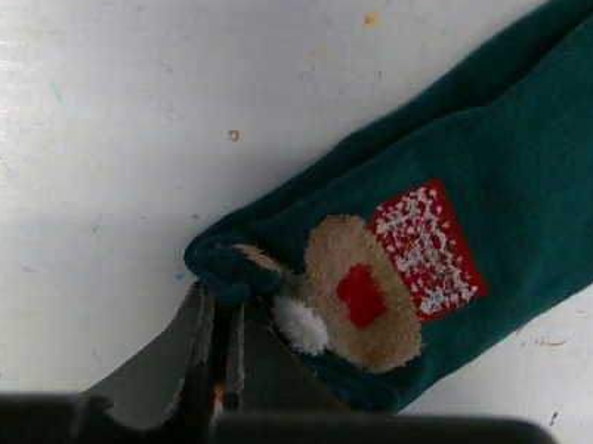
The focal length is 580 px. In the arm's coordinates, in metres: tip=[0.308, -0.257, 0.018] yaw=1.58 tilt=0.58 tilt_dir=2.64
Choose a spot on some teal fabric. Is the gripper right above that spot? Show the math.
Teal fabric: pixel (575, 135)
Spot straight below the gripper: (221, 281)
Offset right in the image ≈ 0.101 m
Offset up in the image ≈ 0.036 m
Image right, in the arm's axes = (cos(yaw), sin(yaw)) = (cos(1.58), sin(1.58)) = (-0.009, 1.000)
Image up, in the arm's axes = (-sin(yaw), cos(yaw)) = (-1.000, -0.009)
Move = offset right × image right + offset up × image up = 0.101 × (-0.009, 1.000) + 0.036 × (-1.000, -0.009) = (-0.037, 0.101) m
New position = tip + move = (0.308, -0.257) + (-0.037, 0.101) = (0.271, -0.156) m
Distance to move = √((-0.037)² + 0.101²) = 0.108 m
Lined up (within 0.02 m)? 0.108 ≥ 0.02, so no
